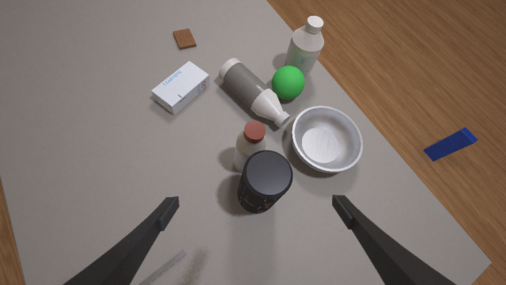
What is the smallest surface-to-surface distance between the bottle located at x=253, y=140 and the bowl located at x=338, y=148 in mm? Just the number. 60
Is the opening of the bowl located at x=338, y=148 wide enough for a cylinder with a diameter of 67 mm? yes
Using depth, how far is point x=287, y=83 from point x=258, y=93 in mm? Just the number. 60
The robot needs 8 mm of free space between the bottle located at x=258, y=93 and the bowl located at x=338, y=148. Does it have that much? yes
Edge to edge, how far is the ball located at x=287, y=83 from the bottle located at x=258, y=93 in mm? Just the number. 8
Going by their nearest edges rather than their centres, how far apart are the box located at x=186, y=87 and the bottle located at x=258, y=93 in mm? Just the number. 18
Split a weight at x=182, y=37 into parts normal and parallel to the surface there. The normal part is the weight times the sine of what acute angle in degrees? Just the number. 90
